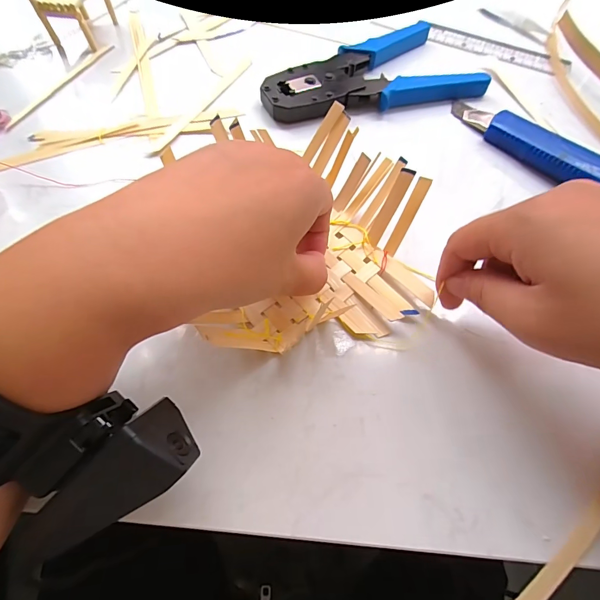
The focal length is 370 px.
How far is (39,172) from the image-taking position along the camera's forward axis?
267mm

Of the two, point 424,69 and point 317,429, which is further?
point 424,69

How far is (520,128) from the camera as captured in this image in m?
0.288

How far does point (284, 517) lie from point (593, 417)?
17.1cm

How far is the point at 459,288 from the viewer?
0.196 metres

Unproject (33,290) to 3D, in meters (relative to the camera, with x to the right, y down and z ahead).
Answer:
(-0.081, -0.003, 0.112)

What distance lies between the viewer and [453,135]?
0.311 metres

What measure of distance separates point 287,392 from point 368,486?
6.2cm

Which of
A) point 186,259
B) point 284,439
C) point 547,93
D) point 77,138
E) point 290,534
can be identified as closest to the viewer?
point 186,259

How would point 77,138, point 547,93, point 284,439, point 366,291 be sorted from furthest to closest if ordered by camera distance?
point 547,93, point 77,138, point 366,291, point 284,439

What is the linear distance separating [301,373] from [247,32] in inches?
13.71

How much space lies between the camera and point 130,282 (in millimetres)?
114

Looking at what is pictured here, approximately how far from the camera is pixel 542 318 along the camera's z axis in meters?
0.142

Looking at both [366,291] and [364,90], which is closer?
[366,291]

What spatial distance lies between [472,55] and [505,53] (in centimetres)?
3.5

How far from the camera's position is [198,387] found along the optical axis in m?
0.203

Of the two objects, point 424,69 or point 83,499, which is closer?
point 83,499

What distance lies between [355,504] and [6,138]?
0.352 metres

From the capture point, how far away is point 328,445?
7.51 inches

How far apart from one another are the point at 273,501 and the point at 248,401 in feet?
0.164

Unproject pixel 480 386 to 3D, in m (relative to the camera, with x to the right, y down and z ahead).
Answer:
(0.103, 0.049, 0.210)

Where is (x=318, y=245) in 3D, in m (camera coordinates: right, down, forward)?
(0.011, -0.033, 0.222)

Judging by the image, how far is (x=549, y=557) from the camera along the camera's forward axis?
0.171 metres
